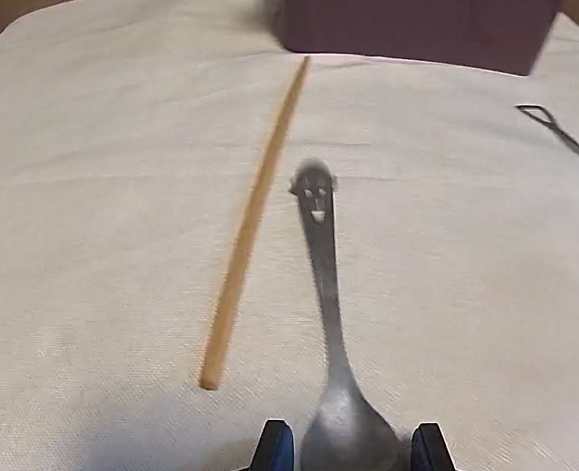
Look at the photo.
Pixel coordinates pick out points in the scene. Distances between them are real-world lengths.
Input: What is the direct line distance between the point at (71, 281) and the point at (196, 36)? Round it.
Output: I get 20 cm.
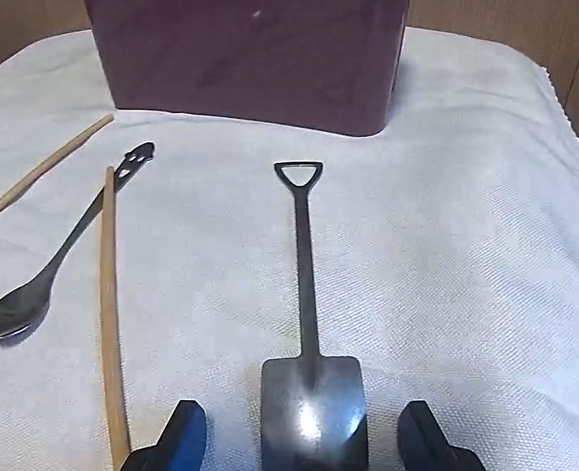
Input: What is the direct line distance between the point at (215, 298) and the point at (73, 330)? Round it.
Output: I get 6 cm.
